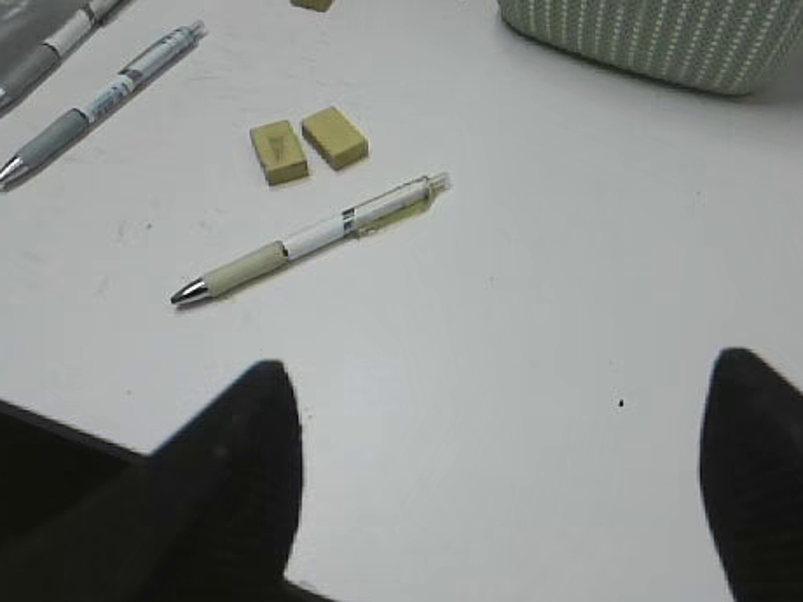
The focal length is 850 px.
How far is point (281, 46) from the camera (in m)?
0.507
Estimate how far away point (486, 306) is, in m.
0.405
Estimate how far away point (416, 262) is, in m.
0.418
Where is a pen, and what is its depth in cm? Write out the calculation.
Position in the image: (412, 196)
Edges: (172, 303), (450, 180)
Size in pixels = √((450 - 172)² + (303 - 180)²) = 304 px
Physical size ≈ 14.8 cm
Depth = focal length × physical size / size in pixels = 850 × 14.8 / 304 = 41.4 cm
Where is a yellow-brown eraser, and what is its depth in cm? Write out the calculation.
Position in the image: (280, 154)
Edges: (258, 159), (299, 144)
Size in pixels = √((299 - 258)² + (159 - 144)²) = 44 px
Physical size ≈ 2.2 cm
Depth = focal length × physical size / size in pixels = 850 × 2.2 / 44 = 42.5 cm
